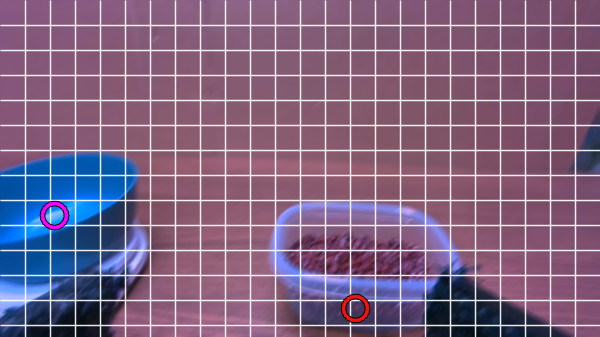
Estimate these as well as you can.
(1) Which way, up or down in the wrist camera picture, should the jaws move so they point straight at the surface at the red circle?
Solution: Down
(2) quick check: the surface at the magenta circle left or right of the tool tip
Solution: Left
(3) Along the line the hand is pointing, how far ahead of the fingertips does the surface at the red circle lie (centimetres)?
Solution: About 12.1 centimetres
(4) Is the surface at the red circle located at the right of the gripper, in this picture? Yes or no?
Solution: Yes
